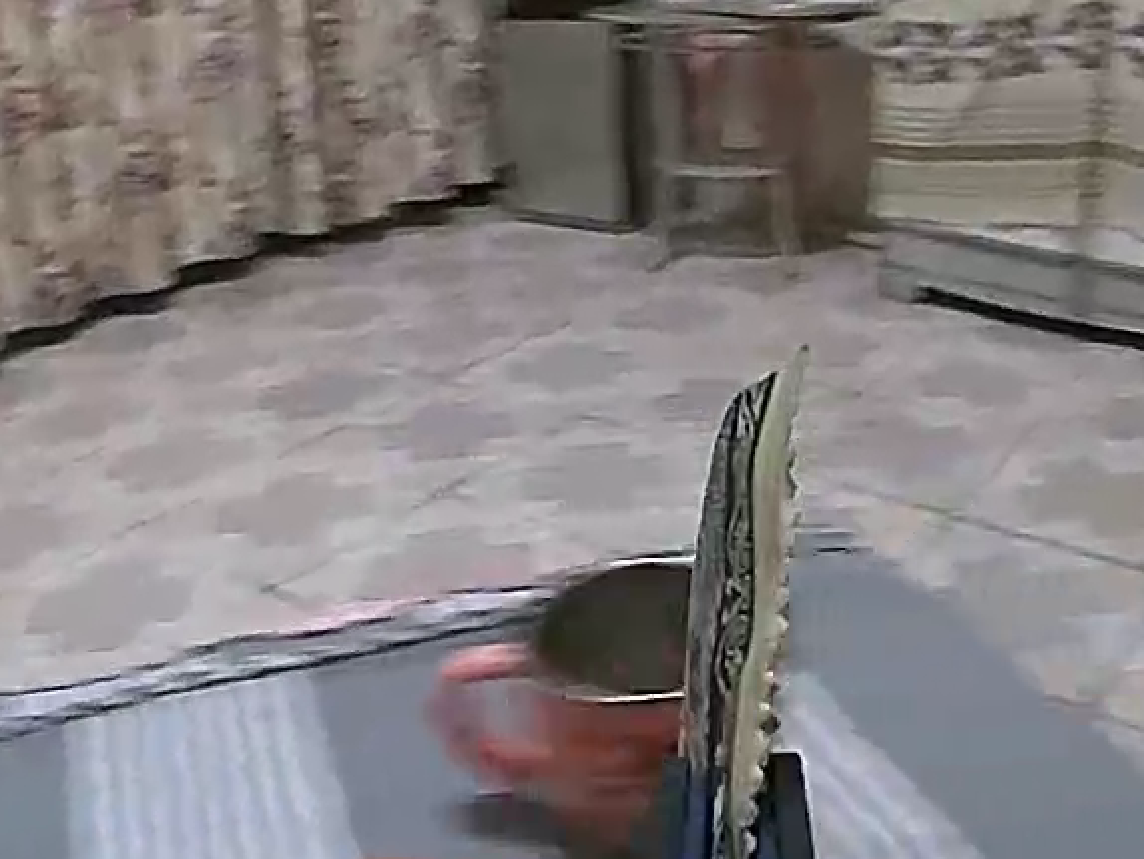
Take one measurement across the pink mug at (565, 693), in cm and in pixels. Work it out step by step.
Real size: about 8.1 cm
Opposite edges: (518, 794), (626, 565)
Apparent size = sqrt((626 - 518)^2 + (794 - 565)^2) = 253 px
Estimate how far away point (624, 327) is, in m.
2.224
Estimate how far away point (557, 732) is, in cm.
34.2
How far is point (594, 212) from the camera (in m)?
2.848
